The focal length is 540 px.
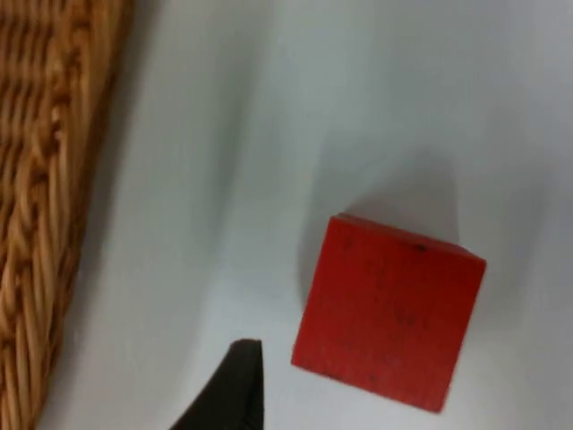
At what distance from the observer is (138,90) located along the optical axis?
9.02 inches

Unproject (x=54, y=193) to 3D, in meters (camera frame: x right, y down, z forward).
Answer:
(-0.071, -0.011, 0.169)

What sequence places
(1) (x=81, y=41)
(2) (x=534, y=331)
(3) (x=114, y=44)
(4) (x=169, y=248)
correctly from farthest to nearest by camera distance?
(4) (x=169, y=248) > (2) (x=534, y=331) > (3) (x=114, y=44) > (1) (x=81, y=41)

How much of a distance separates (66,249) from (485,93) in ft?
0.538

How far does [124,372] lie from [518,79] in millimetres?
197

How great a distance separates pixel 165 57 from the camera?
22.7cm

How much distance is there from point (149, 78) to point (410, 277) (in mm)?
137

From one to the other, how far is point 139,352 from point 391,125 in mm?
141

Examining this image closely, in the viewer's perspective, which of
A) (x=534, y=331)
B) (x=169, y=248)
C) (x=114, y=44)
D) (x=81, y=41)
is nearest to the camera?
(x=81, y=41)

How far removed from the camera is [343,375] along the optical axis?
6.72 inches

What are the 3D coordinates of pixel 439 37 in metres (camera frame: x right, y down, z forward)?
(0.058, -0.074, 0.209)

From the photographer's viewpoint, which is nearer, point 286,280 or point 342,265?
point 342,265

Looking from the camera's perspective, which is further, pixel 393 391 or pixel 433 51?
pixel 433 51

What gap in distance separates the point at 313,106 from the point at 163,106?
0.206 feet

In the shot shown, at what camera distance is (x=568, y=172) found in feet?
0.668

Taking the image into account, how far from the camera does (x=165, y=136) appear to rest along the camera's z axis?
22.8 centimetres

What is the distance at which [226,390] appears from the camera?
0.307 ft

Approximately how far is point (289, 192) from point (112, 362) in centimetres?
10.6

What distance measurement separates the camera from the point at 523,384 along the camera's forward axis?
0.685 ft

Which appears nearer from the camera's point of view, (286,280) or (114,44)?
(114,44)

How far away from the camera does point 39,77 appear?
0.735ft

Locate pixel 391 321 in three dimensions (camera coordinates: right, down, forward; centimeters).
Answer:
(3.2, 2.8, 16.8)

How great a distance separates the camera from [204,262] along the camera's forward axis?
22.7 cm
